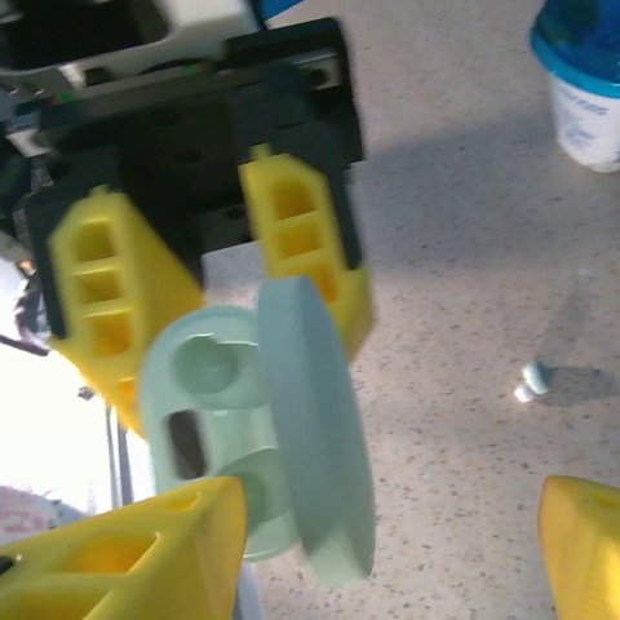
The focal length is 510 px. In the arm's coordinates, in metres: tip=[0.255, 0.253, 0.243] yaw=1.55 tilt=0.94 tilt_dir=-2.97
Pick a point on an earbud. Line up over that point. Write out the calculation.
Earbud: at (534, 380)
Where the gripper would land: (493, 542)
Gap right in the image ≈ 0.035 m
Gap up in the image ≈ 0.092 m
Image right, in the arm's axes = (cos(yaw), sin(yaw)) = (cos(1.55), sin(1.55)) = (0.021, 1.000)
Image up, in the arm's axes = (-sin(yaw), cos(yaw)) = (-1.000, 0.021)
Move = gap right × image right + gap up × image up = 0.035 × (0.021, 1.000) + 0.092 × (-1.000, 0.021) = (-0.091, 0.037) m
Target = tip + move = (0.255, 0.253) + (-0.091, 0.037) = (0.164, 0.290) m
Distance to move = √((-0.091)² + 0.037²) = 0.098 m
Already lined up (within 0.02 m)? 0.098 ≥ 0.02, so no
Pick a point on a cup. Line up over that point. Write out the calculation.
Cup: at (610, 78)
Where the gripper would land: (493, 542)
Gap right in the image ≈ 0.097 m
Gap up in the image ≈ 0.237 m
Image right, in the arm's axes = (cos(yaw), sin(yaw)) = (cos(1.55), sin(1.55)) = (0.021, 1.000)
Image up, in the arm's axes = (-sin(yaw), cos(yaw)) = (-1.000, 0.021)
Move = gap right × image right + gap up × image up = 0.097 × (0.021, 1.000) + 0.237 × (-1.000, 0.021) = (-0.235, 0.102) m
Target = tip + move = (0.255, 0.253) + (-0.235, 0.102) = (0.020, 0.355) m
Distance to move = √((-0.235)² + 0.102²) = 0.256 m
Already lined up (within 0.02 m)? 0.256 ≥ 0.02, so no
